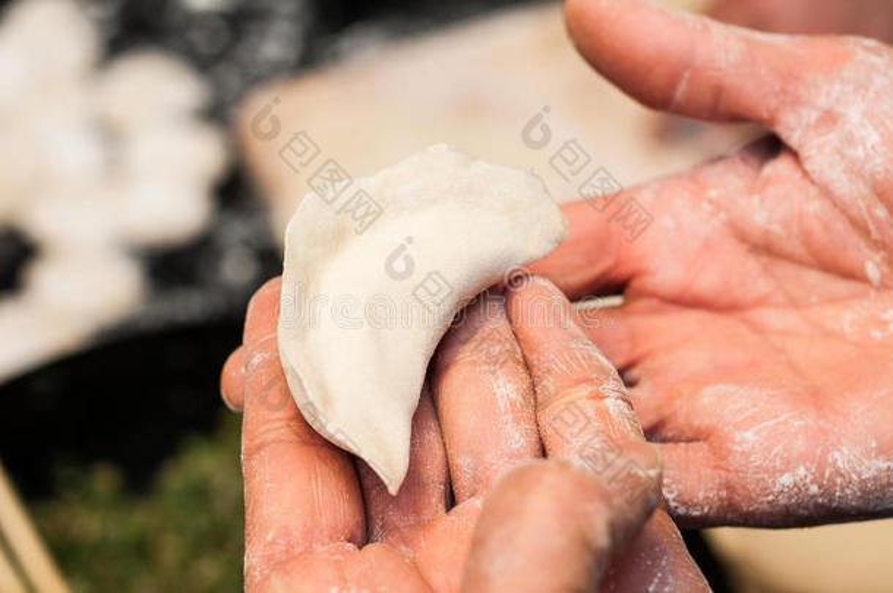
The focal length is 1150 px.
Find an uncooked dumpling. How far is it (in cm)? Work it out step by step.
Position in the image: (395, 286)
Edges: (308, 420), (477, 160)
Apparent span = sqrt((477 - 308)^2 + (420 - 160)^2) = 310 px
Real span: about 6.4 cm
Distance = focal length * real span / apparent span = 1150 * 6.4 / 310 = 23.7 cm
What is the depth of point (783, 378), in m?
0.26
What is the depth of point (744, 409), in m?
0.25
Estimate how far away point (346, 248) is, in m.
0.24
